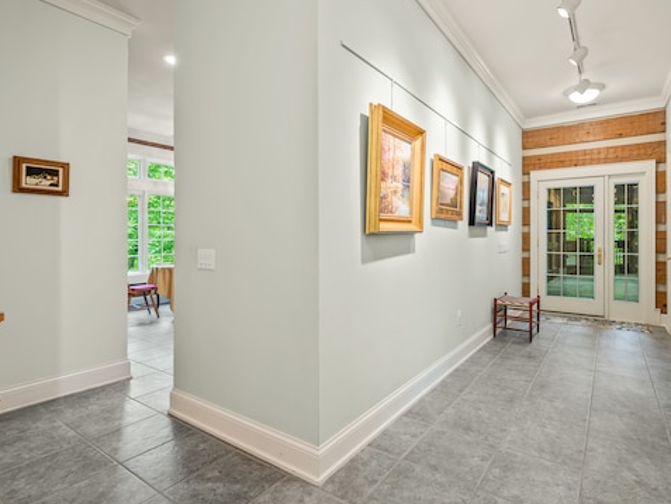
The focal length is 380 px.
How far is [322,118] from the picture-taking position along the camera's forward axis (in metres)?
1.91

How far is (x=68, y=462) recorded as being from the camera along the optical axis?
2244 millimetres

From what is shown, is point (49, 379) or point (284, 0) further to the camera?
point (49, 379)

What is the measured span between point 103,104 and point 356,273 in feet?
8.75

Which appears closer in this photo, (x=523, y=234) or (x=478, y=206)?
(x=478, y=206)

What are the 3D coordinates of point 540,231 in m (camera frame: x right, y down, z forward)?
(3.17, -0.31, 5.57)

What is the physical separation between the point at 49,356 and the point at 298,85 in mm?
2741

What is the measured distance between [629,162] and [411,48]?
4.07m

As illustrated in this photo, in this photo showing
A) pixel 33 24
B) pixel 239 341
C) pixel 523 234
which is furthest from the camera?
pixel 523 234

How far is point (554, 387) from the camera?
2857mm

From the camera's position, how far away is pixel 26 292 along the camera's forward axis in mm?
3023

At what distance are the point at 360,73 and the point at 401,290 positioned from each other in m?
1.38

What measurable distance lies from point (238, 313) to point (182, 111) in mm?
1402

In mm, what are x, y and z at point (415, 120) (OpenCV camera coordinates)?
(596, -965, 2729)

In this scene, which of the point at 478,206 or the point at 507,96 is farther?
the point at 507,96

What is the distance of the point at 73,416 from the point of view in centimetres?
281

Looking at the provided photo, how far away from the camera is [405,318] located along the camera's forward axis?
2.64 m

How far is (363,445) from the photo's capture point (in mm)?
2220

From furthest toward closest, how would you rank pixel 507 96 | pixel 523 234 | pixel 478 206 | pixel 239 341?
pixel 523 234, pixel 507 96, pixel 478 206, pixel 239 341

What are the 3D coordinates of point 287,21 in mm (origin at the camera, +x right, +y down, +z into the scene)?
(-238, -1197, 1994)

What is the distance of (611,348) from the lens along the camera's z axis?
148 inches

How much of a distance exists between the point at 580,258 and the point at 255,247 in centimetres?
505

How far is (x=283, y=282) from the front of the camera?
2068mm
